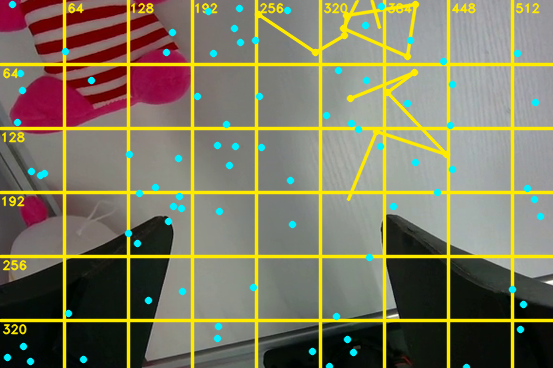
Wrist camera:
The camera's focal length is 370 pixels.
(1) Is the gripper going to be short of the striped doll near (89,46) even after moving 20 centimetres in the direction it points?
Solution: No.
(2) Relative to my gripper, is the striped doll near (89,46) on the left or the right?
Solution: left
